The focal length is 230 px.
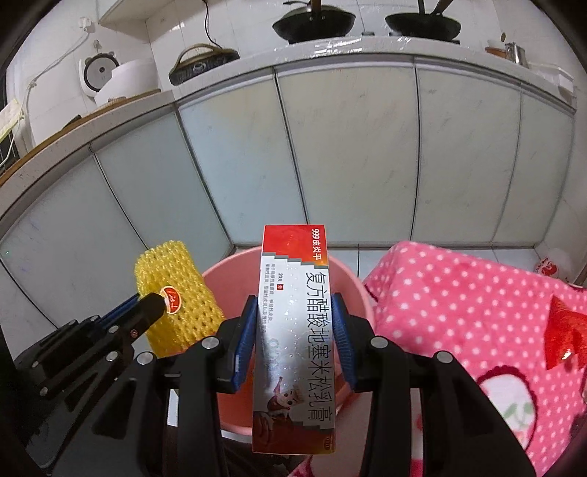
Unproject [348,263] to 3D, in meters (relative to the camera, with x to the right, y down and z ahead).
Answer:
(0.210, 0.085, 0.853)

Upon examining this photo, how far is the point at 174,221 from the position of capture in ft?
2.242

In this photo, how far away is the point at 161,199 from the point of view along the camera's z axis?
24.35 inches

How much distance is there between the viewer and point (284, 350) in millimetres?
101

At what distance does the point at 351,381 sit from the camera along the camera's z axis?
6.8 cm

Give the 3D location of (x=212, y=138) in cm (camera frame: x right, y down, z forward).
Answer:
(-28.1, -35.6, 68.5)

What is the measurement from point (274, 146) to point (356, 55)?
1.252 feet

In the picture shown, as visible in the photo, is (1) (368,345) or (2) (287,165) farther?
(2) (287,165)

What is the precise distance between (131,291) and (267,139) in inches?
24.14

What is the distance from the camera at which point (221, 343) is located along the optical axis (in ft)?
0.251

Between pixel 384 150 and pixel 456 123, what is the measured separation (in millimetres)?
254

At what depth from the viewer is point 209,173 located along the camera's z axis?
0.790m

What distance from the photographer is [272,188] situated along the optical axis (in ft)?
2.558

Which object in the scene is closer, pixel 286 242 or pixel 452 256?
pixel 286 242

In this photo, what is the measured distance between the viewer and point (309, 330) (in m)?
0.107

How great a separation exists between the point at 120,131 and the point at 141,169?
0.452 ft

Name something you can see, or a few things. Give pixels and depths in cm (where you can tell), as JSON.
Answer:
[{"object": "pink dotted tablecloth", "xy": [458, 294], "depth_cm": 17.7}, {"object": "yellow net", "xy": [176, 294]}, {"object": "red wrapper", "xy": [565, 330]}]

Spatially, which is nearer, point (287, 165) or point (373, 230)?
point (287, 165)
